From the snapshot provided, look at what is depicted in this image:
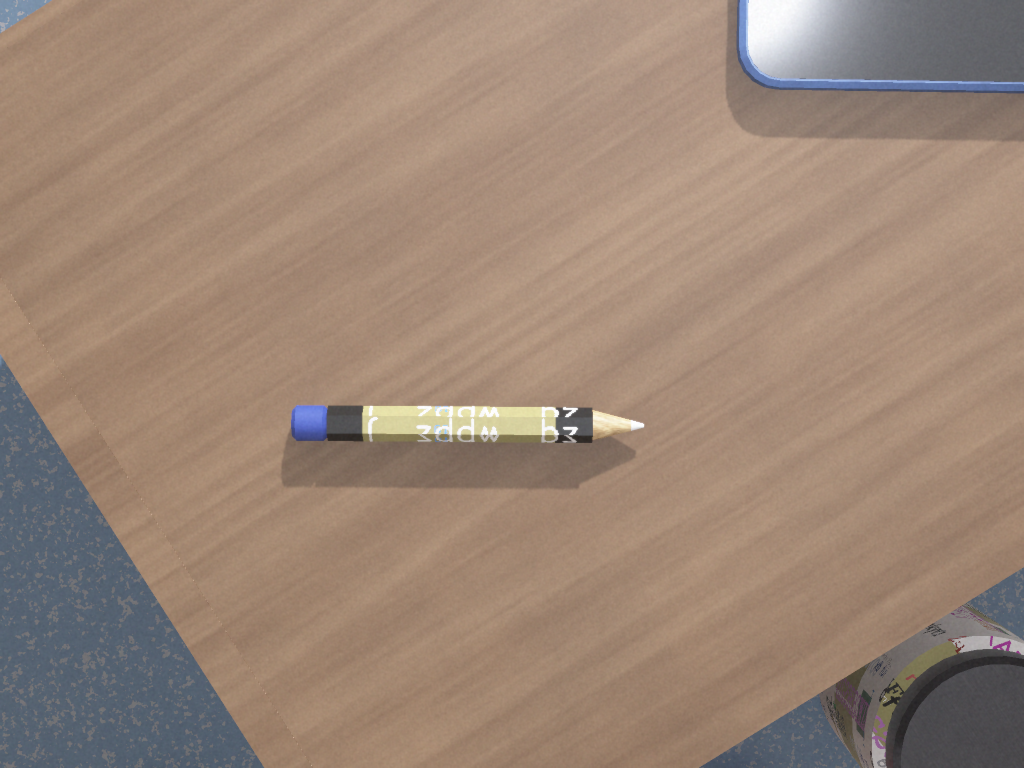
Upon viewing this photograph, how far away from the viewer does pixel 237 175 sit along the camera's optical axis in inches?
18.08

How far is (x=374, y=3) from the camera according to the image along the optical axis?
1.500 feet

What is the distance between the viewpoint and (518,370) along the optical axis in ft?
1.514

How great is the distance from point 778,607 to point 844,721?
0.157m

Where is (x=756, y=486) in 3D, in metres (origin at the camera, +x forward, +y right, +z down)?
(0.463, 0.062, 0.026)

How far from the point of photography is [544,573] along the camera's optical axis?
0.464 metres

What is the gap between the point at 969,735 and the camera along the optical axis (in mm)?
538

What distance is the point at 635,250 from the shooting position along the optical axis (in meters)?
0.460

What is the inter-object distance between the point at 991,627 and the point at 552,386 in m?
0.196

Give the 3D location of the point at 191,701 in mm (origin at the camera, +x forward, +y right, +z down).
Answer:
(664, -116, 115)

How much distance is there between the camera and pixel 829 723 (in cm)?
66.4

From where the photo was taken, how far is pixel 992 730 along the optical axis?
0.538m

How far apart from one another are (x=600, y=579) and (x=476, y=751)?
0.054 meters

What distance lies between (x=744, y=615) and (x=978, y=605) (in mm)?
227

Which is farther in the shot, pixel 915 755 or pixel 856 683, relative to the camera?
pixel 856 683

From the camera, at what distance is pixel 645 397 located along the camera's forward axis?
0.462m

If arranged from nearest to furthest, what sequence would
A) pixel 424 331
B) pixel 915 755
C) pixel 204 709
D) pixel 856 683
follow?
pixel 424 331
pixel 915 755
pixel 856 683
pixel 204 709

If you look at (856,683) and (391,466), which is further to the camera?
(856,683)

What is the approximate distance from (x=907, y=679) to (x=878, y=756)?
25 mm

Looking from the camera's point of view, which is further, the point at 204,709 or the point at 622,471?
the point at 204,709

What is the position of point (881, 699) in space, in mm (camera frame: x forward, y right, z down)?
(558, 112, 96)

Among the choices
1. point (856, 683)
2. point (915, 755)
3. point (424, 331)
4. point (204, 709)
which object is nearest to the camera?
point (424, 331)

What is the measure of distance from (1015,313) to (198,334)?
205 millimetres
